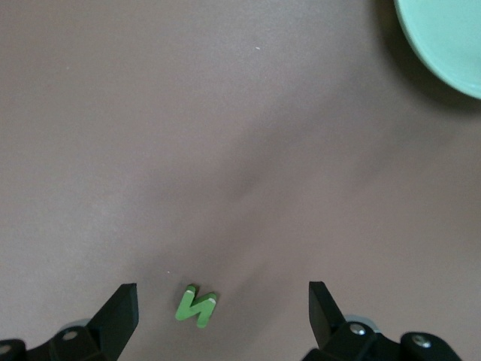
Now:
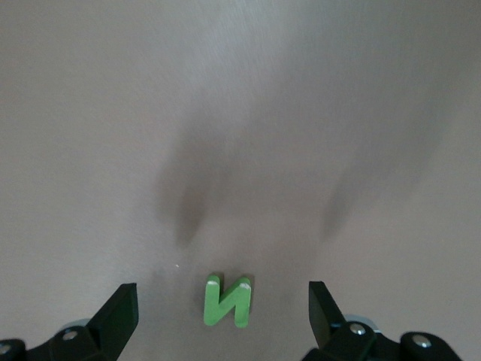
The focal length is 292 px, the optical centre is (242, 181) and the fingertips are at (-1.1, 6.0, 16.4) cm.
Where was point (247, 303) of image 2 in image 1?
[209, 312]
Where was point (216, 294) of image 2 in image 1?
[190, 300]
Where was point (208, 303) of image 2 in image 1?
[182, 305]
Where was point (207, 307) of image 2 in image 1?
[180, 307]
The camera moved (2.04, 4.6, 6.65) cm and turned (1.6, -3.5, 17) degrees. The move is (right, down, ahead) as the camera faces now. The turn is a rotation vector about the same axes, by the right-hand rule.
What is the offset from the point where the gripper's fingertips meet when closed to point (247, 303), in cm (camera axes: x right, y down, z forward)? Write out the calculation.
In image 1: (209, 312)
Lens distortion: small
With the camera's turn undone = (209, 312) rotated by (-1.6, 3.5, -17) degrees = (268, 323)
Shift in x = 268 - 247 = 21 px
Pixels from centre = 268 - 242 = 26 px
Depth = (focal length * move right - pixels from centre * move ahead) / shift = (292 * 2.04 - 26 * 6.65) / 21 = (595.68 - 172.9) / 21 = 422.78 / 21 = 20.1 cm
Right of the camera = (x - centre x) * depth / focal length = (247 - 242) * 20.1 / 292 = 0.3 cm
Down from the camera = (y - centre y) * depth / focal length = (303 - 181) * 20.1 / 292 = 8.4 cm
From the fingertips = (right, down, depth) - fingertips = (0.3, 8.4, 20.1) - (-1.1, 6.0, 16.4) = (1.4, 2.4, 3.7) cm
Would the fingertips close on that exact spot? no
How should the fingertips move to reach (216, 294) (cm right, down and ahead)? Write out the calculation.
In image 1: (190, 300)
Lens distortion: small
With the camera's turn undone = (190, 300) rotated by (-1.6, 3.5, -17) degrees = (246, 316)
Shift in x = 246 - 216 = 30 px
Pixels from centre = 246 - 242 = 4 px
Depth = (focal length * move right - pixels from centre * move ahead) / shift = (292 * 2.04 - 4 * 6.65) / 30 = (595.68 - 26.6) / 30 = 569.08 / 30 = 19.0 cm
Right of the camera = (x - centre x) * depth / focal length = (216 - 242) * 19.0 / 292 = -1.7 cm
Down from the camera = (y - centre y) * depth / focal length = (294 - 181) * 19.0 / 292 = 7.4 cm
From the fingertips = (right, down, depth) - fingertips = (-1.7, 7.4, 19.0) - (-1.1, 6.0, 16.4) = (-0.6, 1.4, 2.6) cm
Would the fingertips close on that exact spot? no
